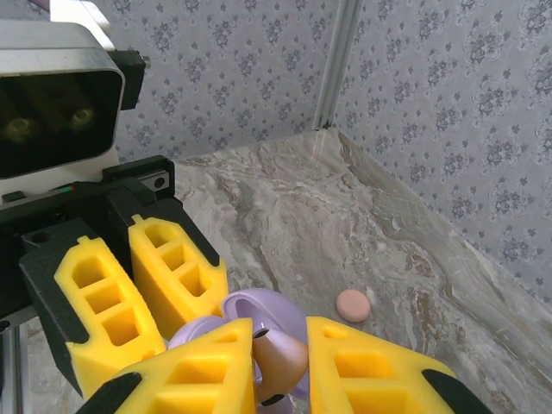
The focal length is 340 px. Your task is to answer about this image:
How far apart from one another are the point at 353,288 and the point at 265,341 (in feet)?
1.524

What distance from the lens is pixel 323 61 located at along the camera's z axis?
82.1 centimetres

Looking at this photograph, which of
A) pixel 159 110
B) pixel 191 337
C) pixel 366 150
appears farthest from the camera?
pixel 366 150

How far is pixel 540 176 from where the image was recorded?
52.4 centimetres

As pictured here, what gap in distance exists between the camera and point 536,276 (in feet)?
1.865

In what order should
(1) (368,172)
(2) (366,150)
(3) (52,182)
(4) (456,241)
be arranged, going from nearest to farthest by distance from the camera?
(3) (52,182) → (4) (456,241) → (1) (368,172) → (2) (366,150)

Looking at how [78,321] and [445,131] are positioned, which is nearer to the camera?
[78,321]

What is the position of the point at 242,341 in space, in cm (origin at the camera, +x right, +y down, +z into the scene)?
(-0.8, 3.1, 7.6)

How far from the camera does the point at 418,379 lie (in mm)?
60

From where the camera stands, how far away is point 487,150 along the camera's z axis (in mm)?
584

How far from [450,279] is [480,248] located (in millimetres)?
132

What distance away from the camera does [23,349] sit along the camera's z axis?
408 mm

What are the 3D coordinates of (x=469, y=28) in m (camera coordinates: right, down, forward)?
(0.322, -0.299, 0.558)

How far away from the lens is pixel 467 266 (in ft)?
1.936

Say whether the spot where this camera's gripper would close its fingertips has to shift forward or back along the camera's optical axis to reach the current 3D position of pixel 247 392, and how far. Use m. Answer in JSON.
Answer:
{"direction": "back", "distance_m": 0.028}

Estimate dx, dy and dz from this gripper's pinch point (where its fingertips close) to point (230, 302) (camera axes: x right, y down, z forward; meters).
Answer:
(-0.017, -0.003, 0.022)

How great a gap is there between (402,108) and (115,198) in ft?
2.293

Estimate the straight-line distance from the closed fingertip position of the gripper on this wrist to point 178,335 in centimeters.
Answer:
3.5

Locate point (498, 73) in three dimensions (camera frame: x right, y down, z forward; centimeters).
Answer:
(35.7, -21.5, 53.7)

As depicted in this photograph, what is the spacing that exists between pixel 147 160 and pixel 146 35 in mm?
526

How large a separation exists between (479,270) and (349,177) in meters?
0.306

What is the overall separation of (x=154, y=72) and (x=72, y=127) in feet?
1.969

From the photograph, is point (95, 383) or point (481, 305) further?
point (481, 305)

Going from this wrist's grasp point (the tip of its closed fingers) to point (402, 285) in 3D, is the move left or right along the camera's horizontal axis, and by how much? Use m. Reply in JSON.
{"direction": "right", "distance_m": 0.202}

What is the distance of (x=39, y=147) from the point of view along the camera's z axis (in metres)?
0.104

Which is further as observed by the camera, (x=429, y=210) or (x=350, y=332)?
(x=429, y=210)

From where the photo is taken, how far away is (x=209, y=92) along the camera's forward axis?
0.720 meters
